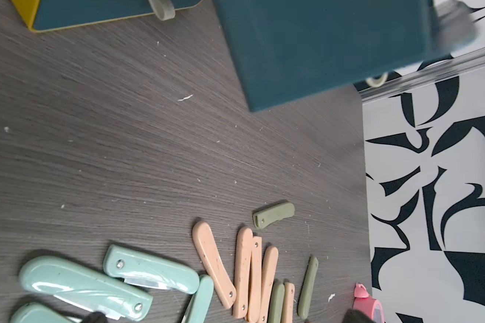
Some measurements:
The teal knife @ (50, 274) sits 16.5 cm from the camera.
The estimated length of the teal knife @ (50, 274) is 9.6 cm.
